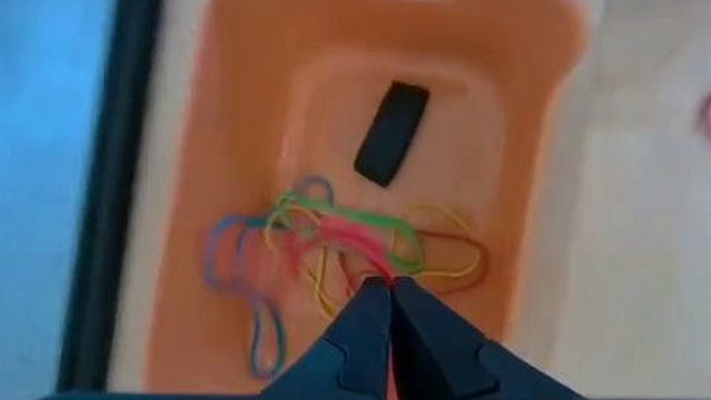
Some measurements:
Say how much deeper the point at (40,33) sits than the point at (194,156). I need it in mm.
112 mm
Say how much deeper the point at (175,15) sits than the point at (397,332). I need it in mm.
196 mm
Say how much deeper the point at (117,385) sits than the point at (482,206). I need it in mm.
42 mm
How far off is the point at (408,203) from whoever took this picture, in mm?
243 mm
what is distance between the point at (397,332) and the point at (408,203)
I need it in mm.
158 mm
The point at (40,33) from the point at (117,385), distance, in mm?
227 mm
